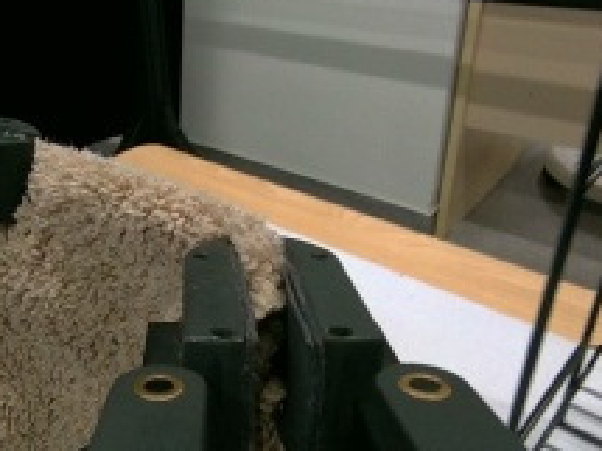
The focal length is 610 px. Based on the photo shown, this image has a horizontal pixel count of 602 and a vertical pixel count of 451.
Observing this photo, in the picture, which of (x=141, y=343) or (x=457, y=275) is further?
(x=457, y=275)

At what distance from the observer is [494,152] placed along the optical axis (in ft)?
6.139

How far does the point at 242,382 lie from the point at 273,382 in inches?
0.69

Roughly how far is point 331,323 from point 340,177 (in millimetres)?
1699

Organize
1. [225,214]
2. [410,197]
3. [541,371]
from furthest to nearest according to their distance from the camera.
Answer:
[410,197] → [541,371] → [225,214]

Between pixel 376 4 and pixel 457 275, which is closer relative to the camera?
pixel 457 275

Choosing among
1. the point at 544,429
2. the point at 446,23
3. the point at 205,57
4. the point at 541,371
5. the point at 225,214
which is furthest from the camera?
the point at 205,57

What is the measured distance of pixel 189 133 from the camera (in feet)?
6.640

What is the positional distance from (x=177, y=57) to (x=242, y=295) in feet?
5.385

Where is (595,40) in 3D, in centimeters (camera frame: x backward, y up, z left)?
(-133.5, 36.7, -57.6)

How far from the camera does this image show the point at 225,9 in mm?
1741

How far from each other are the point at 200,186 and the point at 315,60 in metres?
1.084

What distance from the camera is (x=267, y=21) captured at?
168.9 cm

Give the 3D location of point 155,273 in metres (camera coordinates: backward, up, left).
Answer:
(-0.131, -0.010, 0.032)

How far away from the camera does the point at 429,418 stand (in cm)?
6.7

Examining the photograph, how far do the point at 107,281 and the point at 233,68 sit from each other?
175.1cm

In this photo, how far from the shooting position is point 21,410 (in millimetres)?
155

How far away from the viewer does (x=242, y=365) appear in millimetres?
76

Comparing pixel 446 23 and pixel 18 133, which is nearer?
pixel 18 133

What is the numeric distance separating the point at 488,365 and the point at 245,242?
1.103 ft

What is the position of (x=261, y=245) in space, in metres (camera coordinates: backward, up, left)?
(-0.111, -0.004, 0.007)

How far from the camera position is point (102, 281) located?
141 millimetres

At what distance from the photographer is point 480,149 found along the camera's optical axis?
5.711 feet
